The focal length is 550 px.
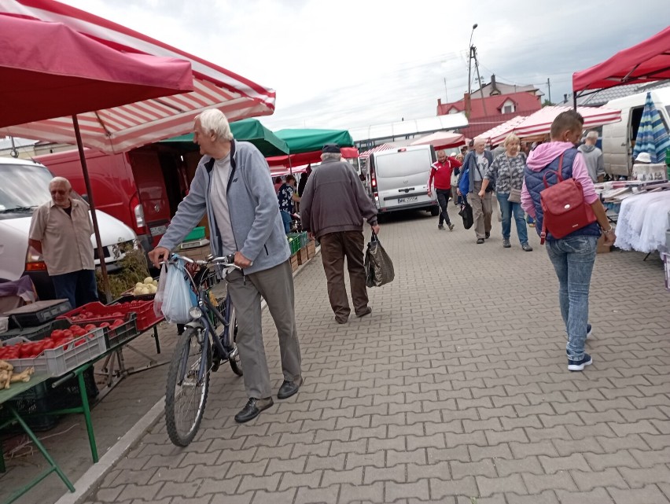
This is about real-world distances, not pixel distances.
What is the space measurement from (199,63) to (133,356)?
3.25 meters

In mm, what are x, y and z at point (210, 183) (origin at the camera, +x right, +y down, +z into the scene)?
(-895, -491, 3932)

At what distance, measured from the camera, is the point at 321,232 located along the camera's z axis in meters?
6.07

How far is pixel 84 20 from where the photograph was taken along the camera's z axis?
3555mm

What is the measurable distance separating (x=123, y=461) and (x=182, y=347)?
2.76 ft

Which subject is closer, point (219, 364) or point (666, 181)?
point (219, 364)

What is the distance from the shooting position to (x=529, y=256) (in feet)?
29.1

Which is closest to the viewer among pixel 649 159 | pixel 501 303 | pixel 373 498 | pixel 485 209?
pixel 373 498

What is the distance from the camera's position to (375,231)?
597 cm

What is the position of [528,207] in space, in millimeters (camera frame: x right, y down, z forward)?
(1538, -357, 4359)

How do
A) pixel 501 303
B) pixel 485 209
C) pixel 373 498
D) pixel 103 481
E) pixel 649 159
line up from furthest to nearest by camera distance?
pixel 485 209, pixel 649 159, pixel 501 303, pixel 103 481, pixel 373 498

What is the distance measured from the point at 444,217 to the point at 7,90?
11538mm

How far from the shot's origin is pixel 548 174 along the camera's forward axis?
407cm

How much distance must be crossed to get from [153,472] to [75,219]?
11.2 feet

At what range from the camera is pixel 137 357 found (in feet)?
19.6

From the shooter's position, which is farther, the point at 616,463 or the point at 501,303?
the point at 501,303

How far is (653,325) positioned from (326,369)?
9.61ft

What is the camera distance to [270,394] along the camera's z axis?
4.07 m

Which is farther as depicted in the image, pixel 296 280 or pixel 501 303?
pixel 296 280

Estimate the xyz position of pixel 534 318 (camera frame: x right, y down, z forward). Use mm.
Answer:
(1999, 670, 5488)

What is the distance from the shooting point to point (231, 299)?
158 inches

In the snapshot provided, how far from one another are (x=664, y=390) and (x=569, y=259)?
106cm

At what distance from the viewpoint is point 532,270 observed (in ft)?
25.7
